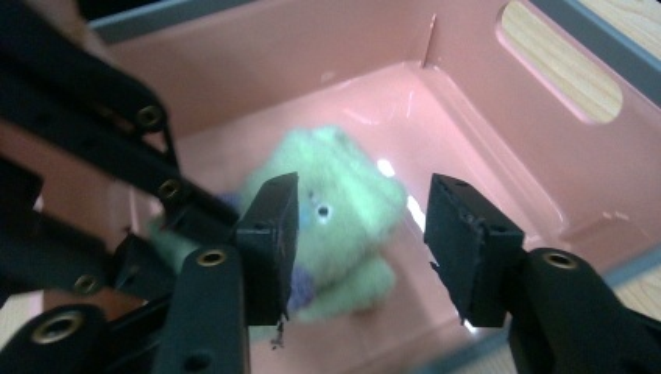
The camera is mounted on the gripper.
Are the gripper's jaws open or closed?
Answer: The gripper's jaws are open.
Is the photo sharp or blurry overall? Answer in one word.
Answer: Blurry
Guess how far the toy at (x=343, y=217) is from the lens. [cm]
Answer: About 15.1 cm.
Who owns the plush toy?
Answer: The photo can't show who owns the plush toy.
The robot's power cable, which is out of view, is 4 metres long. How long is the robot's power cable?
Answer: 4 metres
